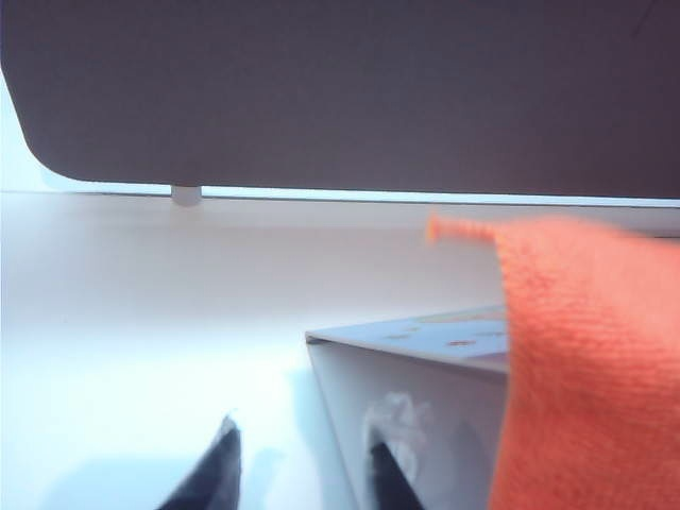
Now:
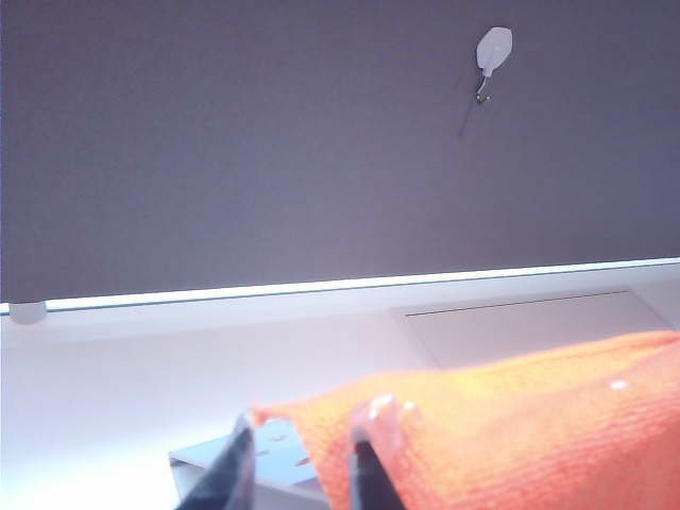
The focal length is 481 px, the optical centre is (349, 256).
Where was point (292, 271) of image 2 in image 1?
[426, 179]
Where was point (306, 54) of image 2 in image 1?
out of view
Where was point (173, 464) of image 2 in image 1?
[310, 342]
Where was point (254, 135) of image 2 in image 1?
[409, 24]
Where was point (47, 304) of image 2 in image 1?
[203, 189]
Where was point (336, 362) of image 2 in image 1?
[463, 274]
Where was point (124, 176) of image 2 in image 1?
[280, 66]
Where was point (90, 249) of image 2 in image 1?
[244, 139]
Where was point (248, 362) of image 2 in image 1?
[377, 263]
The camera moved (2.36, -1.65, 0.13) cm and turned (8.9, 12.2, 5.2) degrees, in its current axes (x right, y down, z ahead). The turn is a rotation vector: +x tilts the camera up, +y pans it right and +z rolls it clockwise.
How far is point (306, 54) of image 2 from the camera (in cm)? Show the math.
In image 1: out of view, so can't triangulate
Estimated depth ≈ 31.1 cm
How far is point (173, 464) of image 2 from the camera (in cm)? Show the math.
In image 1: (310, 342)
Lens distortion: small
Corrected for the turn = (310, 342) rotated by (-8.9, -12.2, -5.2) degrees = (212, 436)
Shift in x = 212 - 173 = 39 px
Pixels from centre = 212 - 349 = -137 px
Depth = (focal length · move right - pixels from centre · move ahead) / shift = (481 · 2.36 - (-137) · 0.13) / 39 = (1135.16 - (-17.81)) / 39 = 1152.97 / 39 = 29.6 cm
